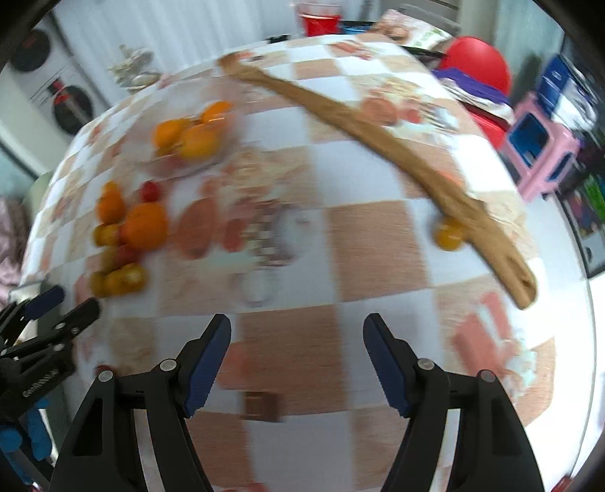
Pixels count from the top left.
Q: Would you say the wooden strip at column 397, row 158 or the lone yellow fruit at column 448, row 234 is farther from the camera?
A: The wooden strip.
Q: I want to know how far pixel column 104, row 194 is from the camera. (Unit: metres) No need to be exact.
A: 0.16 m.
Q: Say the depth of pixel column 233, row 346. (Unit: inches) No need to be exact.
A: 5 in.
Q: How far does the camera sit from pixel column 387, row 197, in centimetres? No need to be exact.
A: 16 cm.
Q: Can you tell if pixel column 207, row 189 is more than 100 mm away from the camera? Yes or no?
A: Yes.
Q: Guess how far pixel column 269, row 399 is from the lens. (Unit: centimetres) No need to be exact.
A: 12 cm.
